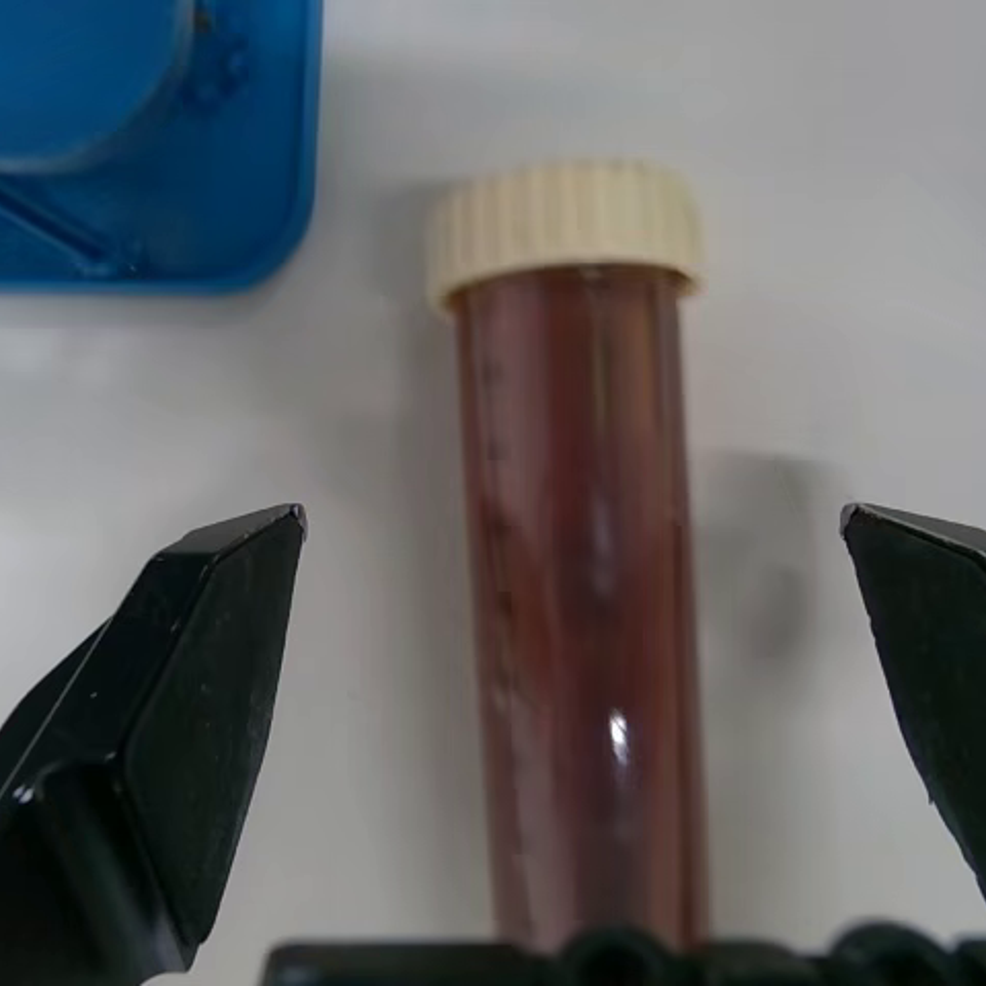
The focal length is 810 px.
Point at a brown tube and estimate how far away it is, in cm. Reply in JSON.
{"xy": [584, 617], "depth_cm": 9.4}
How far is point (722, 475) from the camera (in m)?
0.114
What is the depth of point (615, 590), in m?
0.094
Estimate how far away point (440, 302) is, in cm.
10.3
